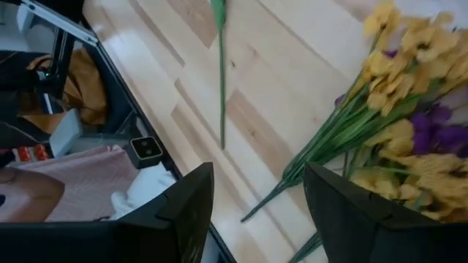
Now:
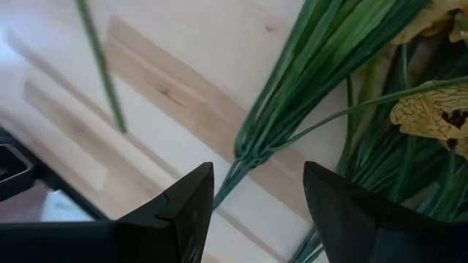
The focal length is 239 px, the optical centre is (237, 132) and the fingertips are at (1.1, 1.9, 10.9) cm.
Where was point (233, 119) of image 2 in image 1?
[286, 158]
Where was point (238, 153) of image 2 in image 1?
[284, 176]
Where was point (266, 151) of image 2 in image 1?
[298, 179]
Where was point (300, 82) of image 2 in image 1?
[320, 150]
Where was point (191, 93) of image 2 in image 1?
[266, 138]
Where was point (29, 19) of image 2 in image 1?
[191, 77]
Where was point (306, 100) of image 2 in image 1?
[321, 159]
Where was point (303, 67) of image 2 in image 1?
[322, 144]
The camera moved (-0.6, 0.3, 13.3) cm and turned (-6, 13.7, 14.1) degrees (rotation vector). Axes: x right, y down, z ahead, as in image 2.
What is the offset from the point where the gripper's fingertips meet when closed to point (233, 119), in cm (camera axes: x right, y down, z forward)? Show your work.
Match in image 1: (286, 158)
Lens distortion: small
Corrected for the turn = (286, 158) rotated by (6, -13.7, -14.1) degrees = (230, 127)
Disparity in y = 127 - 119 = 8 px, too small to triangulate
Depth by eye ≈ 15.3 cm
Right of the camera = (x - centre x) * depth / focal length = (233 - 237) * 15.3 / 239 = -0.3 cm
Down from the camera = (y - centre y) * depth / focal length = (119 - 132) * 15.3 / 239 = -0.8 cm
From the fingertips = (right, down, depth) - fingertips = (-0.3, -0.8, 15.3) - (1.1, 1.9, 10.9) = (-1.4, -2.7, 4.4) cm
Between the fingers? no
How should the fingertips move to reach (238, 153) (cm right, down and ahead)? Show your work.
Match in image 1: (284, 176)
Lens distortion: small
Corrected for the turn = (284, 176) rotated by (6, -13.7, -14.1) degrees = (232, 145)
Disparity in y = 145 - 153 = -8 px, too small to triangulate
Depth by eye ≈ 15.1 cm
Right of the camera = (x - centre x) * depth / focal length = (238 - 237) * 15.1 / 239 = 0.1 cm
Down from the camera = (y - centre y) * depth / focal length = (153 - 132) * 15.1 / 239 = 1.3 cm
From the fingertips = (right, down, depth) - fingertips = (0.1, 1.3, 15.1) - (1.1, 1.9, 10.9) = (-1.0, -0.6, 4.2) cm
Between the fingers? no
